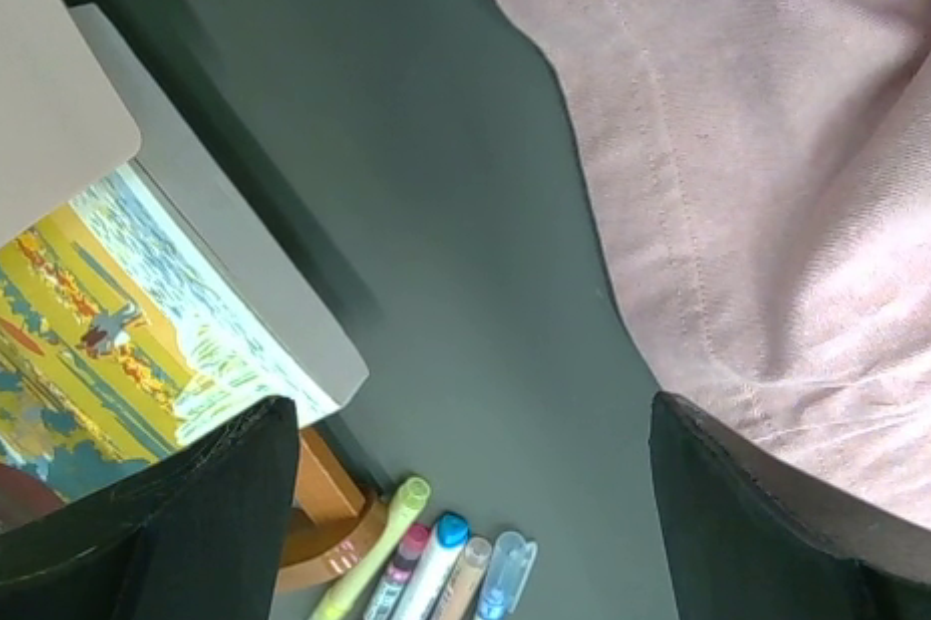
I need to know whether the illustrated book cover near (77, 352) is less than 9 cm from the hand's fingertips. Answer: No
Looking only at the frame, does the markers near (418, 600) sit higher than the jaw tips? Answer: No
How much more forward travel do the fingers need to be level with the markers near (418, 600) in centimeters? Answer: Approx. 3.2 cm
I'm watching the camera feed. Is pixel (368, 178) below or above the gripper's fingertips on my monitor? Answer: Above
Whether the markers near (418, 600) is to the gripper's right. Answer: No
